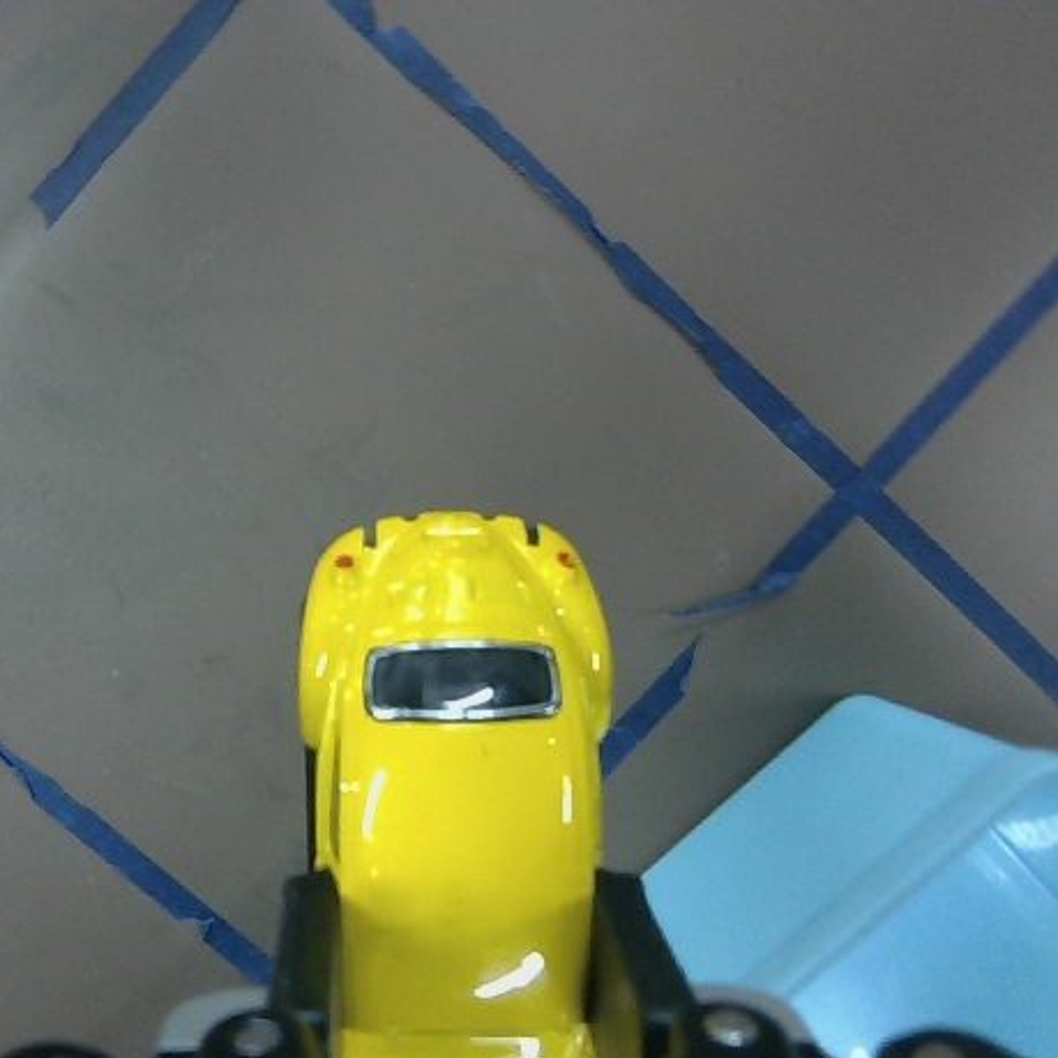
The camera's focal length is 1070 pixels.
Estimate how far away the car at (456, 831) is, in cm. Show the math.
Actual size ≈ 7.4 cm
Endpoints: (456, 512), (456, 1038)
Size in the image = 1038 − 512 = 526 px
Depth = focal length × actual size / size in the image = 1070 × 7.4 / 526 = 15.1 cm
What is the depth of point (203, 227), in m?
0.315
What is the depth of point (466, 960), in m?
0.142
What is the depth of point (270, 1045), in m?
0.110
